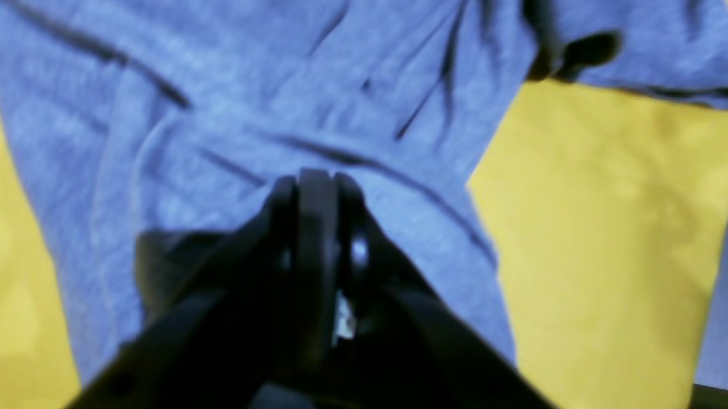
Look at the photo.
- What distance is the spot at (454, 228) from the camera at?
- 18.4 cm
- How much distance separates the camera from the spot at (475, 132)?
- 21.8 cm
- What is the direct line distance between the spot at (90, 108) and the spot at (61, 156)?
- 2.1 cm
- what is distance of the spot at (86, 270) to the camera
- 14.8 cm
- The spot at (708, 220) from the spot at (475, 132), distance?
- 15.0 cm
